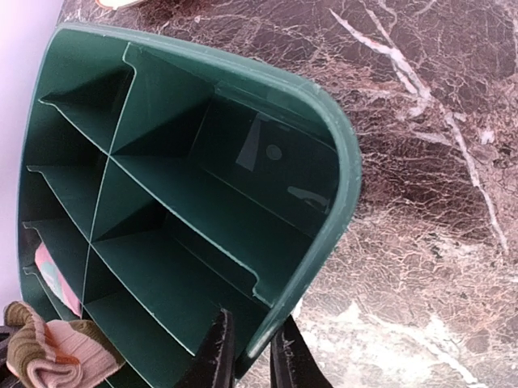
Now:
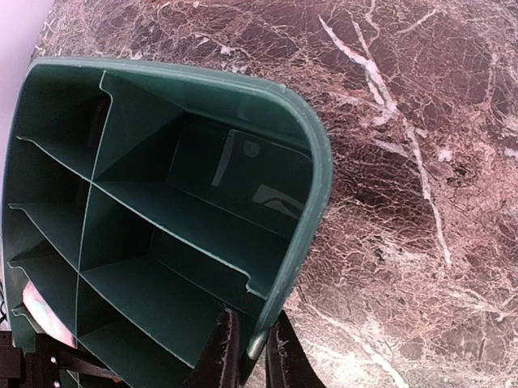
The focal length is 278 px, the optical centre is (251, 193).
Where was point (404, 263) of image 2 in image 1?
[462, 256]
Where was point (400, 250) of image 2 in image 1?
[456, 244]
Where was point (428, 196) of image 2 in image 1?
[477, 183]
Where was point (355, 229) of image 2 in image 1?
[409, 230]
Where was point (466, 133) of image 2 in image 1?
[504, 110]
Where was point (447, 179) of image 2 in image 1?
[494, 162]
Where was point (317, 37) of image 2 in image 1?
[334, 32]
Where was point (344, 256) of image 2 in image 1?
[400, 260]
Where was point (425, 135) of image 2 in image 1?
[464, 119]
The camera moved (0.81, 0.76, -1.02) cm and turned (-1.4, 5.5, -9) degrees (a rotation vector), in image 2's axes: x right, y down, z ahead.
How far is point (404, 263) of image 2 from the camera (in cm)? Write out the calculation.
In image 1: (462, 256)
Lens distortion: too large to triangulate
Estimated depth ≈ 13.7 cm
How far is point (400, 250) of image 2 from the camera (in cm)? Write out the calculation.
In image 1: (456, 244)
Lens distortion: too large to triangulate
Estimated depth ≈ 13.8 cm
